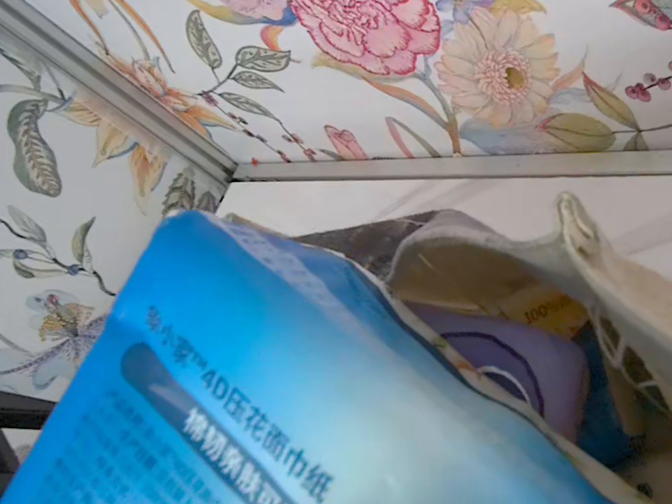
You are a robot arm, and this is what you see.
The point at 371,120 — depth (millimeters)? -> The point at 371,120 sits about 668 millimeters away.
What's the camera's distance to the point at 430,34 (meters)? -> Approximately 0.515 meters.
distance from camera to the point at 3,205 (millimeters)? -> 834 millimeters or so.
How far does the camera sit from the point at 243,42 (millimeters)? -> Depth: 675 millimeters.
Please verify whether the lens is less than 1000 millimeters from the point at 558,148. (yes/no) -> yes
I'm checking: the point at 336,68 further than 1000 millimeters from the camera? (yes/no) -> no
